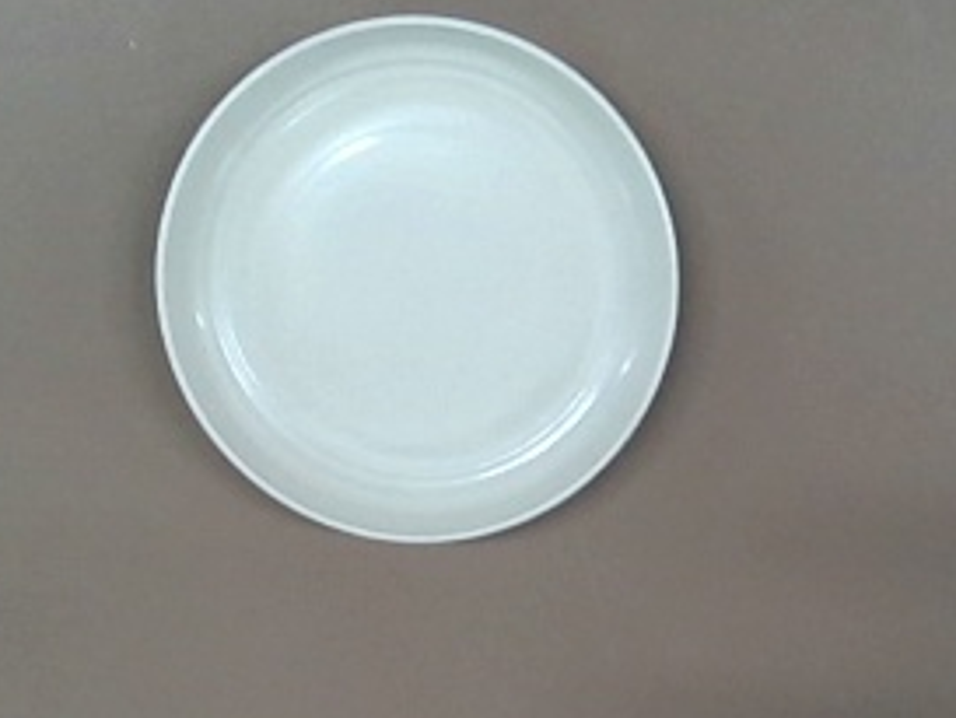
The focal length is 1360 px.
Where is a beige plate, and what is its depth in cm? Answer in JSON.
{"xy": [418, 278], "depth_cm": 53.3}
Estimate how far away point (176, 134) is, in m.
0.523
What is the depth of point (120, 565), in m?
0.572
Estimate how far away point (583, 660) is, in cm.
58.3
